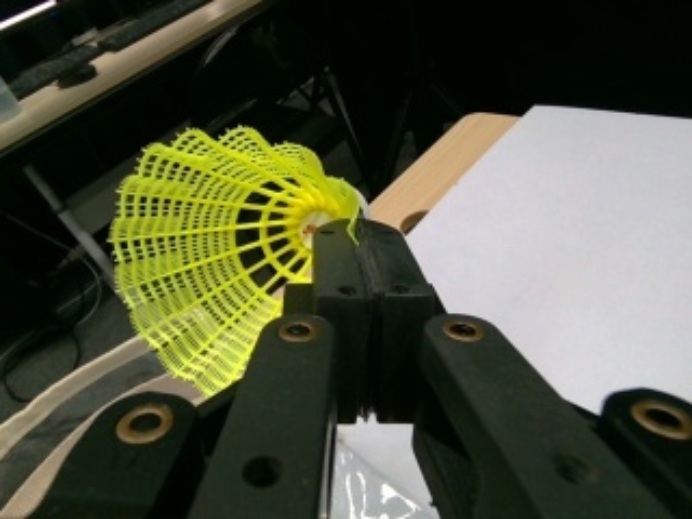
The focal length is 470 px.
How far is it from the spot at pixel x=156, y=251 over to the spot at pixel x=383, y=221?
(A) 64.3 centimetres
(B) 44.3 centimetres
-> (B) 44.3 centimetres
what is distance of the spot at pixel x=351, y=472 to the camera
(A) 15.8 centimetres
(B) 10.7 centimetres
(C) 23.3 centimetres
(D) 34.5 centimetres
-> (D) 34.5 centimetres
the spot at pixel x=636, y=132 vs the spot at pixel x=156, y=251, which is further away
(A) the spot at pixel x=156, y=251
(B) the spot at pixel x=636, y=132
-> (B) the spot at pixel x=636, y=132
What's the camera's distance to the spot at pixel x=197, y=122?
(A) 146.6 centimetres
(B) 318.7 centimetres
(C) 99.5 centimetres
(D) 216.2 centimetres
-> (C) 99.5 centimetres
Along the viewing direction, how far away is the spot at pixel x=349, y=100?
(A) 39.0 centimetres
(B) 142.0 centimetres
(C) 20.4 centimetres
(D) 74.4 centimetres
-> (B) 142.0 centimetres
